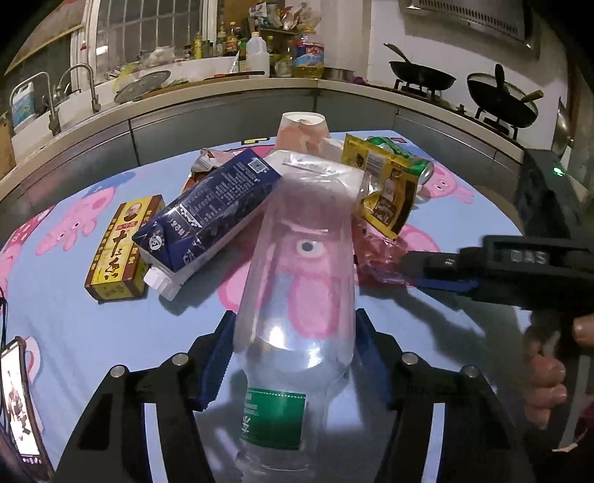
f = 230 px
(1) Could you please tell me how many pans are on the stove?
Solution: There are two pans on the stove.
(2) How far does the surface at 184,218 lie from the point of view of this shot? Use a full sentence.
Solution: The depth of the surface at 184,218 is 5.7 in.
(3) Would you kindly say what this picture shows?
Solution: It shows a black gripper at a kitchen table, with a clear plastic bottle between its jaws and various packages lying behind it.
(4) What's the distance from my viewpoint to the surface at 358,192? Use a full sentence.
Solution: The surface at 358,192 lies at roughly 6.8 in from the camera.
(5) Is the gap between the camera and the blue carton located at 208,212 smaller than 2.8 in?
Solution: No.
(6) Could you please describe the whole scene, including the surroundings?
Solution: A table with a light blue cloth printed with pink cartoon characters holds a clear plastic bottle, a dark blue carton, a yellow box and some crumpled packaging. Black gripper jaws reach in from the bottom, and a hand holds another black device on the right. Behind the table is a curved-looking kitchen counter with taps, bottles and a stove with pans.
